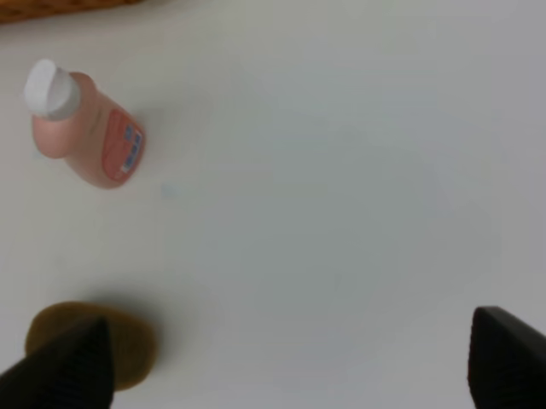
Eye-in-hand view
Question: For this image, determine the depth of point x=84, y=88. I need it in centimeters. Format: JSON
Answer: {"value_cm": 28.8}

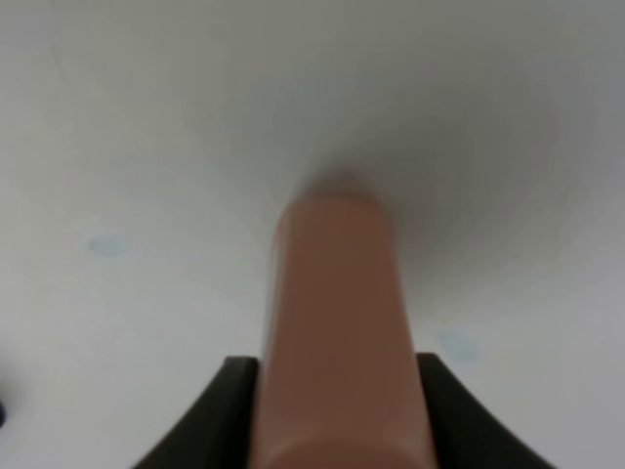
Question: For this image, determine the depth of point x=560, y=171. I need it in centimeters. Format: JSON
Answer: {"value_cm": 14.7}

